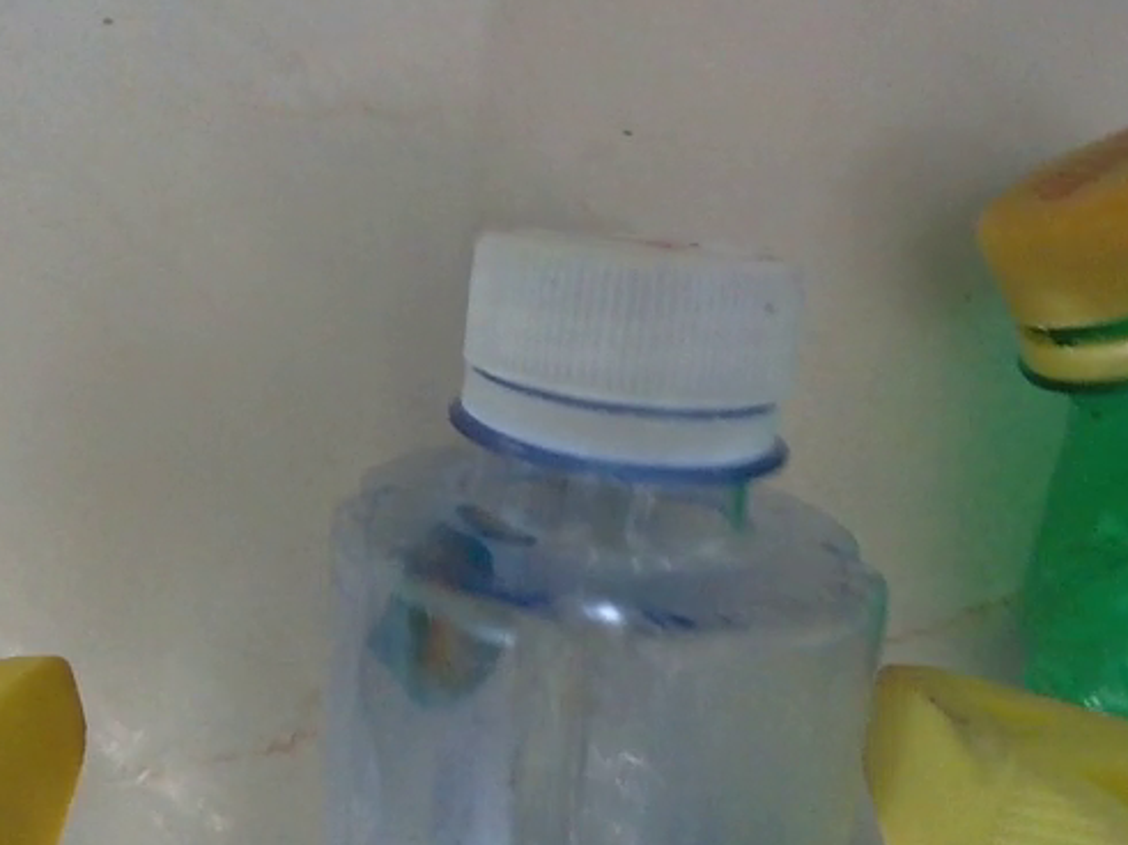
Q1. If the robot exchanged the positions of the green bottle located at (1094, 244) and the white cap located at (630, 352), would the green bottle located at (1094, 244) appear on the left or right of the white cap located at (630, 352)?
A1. Left.

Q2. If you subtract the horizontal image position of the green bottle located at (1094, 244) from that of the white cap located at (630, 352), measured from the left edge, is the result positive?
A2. No.

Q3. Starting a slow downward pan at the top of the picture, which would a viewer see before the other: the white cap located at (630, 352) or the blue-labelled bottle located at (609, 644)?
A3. The white cap.

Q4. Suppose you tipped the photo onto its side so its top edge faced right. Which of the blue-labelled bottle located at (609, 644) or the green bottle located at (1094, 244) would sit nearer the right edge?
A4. The green bottle.

